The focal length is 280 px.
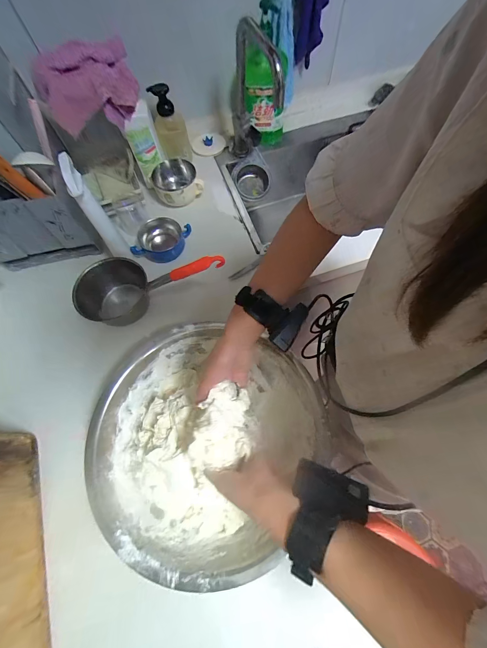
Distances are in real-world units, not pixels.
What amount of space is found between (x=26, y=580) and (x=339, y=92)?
146.1 cm

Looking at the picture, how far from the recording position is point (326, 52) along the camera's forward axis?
83.7cm

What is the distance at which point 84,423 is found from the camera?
2.095 feet

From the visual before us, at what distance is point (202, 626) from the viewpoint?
1.438 ft

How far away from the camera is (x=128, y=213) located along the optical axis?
2.484 feet

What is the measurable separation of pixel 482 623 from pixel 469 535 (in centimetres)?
7.3

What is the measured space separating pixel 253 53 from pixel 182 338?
0.737 m

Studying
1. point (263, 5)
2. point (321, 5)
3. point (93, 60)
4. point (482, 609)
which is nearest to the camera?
point (482, 609)

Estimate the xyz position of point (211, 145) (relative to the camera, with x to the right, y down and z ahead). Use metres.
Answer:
(-0.103, -0.572, 0.889)

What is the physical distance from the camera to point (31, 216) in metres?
0.611

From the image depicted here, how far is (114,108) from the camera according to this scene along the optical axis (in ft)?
2.000

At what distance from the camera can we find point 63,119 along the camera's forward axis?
0.619m

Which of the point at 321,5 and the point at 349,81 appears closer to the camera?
the point at 321,5

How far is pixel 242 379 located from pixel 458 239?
12.40 inches

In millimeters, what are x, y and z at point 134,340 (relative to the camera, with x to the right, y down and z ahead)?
(-263, 41, 669)

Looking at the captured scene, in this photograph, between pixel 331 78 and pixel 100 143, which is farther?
pixel 331 78

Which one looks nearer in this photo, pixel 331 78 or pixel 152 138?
pixel 152 138

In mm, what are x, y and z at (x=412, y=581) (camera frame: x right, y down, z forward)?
(136, 208, 223)

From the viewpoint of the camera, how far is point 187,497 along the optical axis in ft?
1.656

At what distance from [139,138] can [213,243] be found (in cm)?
31.7

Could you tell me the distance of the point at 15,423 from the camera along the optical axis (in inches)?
22.74

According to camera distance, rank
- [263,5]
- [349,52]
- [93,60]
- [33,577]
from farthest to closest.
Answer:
[349,52] → [263,5] → [93,60] → [33,577]

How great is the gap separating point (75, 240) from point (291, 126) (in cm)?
78.7
